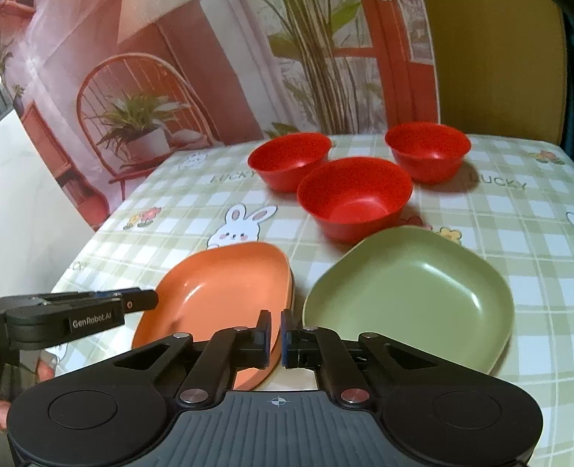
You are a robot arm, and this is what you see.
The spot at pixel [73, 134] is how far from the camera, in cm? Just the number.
62.5
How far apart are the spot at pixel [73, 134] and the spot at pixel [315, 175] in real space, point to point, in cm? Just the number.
80.8
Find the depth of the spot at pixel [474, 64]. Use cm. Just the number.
33.9
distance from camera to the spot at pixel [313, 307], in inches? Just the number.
8.1
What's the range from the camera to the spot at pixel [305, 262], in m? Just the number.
0.276
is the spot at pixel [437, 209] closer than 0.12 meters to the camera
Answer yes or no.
no
